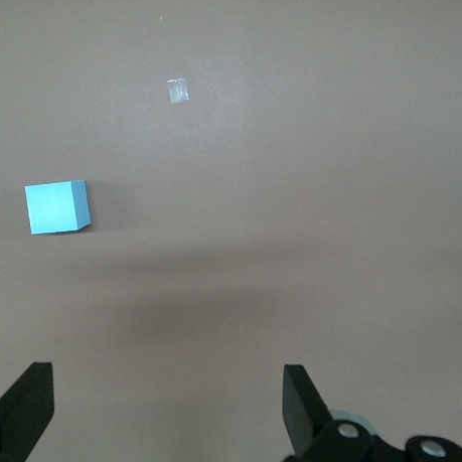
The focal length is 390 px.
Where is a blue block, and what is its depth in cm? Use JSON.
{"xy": [57, 205], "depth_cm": 48.8}
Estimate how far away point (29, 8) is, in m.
0.503
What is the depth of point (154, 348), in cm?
58.2
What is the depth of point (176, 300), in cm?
56.9
